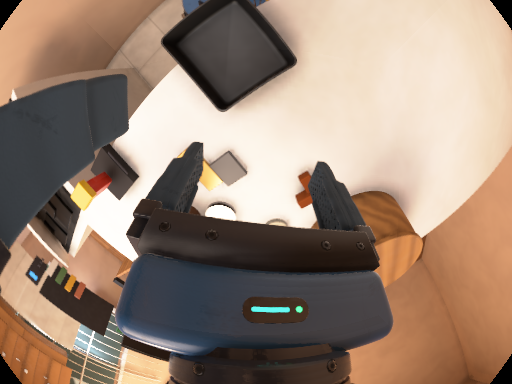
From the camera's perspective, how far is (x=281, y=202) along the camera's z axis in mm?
355

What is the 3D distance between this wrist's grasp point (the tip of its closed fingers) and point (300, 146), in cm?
16.4

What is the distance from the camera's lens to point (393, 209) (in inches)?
11.66

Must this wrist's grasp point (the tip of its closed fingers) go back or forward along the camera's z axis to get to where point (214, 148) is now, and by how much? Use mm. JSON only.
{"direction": "forward", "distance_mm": 140}

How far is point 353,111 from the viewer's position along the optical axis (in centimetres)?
25.2

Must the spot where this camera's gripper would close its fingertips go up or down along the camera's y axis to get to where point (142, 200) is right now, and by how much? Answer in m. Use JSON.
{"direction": "down", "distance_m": 0.027}

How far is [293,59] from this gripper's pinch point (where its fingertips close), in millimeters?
150

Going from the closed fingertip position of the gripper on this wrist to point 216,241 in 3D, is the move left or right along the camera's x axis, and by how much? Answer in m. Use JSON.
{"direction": "left", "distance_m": 0.016}

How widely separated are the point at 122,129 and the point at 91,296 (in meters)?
1.666

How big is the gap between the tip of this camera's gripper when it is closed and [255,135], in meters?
0.145

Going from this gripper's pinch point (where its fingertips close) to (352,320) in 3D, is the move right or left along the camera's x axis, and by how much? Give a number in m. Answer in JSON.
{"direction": "right", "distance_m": 0.027}

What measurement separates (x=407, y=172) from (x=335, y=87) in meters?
0.264

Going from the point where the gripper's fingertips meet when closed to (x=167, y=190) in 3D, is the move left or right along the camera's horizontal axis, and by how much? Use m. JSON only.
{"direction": "left", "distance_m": 0.049}

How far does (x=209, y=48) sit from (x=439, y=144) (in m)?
0.518

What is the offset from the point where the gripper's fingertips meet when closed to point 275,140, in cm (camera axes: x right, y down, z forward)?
(2.8, -6.0, 13.3)

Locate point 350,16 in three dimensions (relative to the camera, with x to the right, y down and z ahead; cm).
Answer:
(14.5, -27.0, 15.9)

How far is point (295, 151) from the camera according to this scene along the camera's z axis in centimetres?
29.6

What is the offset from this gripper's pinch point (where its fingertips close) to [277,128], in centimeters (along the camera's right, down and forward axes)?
(3.1, -7.7, 12.2)

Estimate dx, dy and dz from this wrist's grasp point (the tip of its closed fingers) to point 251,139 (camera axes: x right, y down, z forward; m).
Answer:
(-0.010, -0.061, 0.132)

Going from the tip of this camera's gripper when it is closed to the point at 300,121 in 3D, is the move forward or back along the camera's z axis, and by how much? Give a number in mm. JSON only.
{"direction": "forward", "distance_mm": 115}
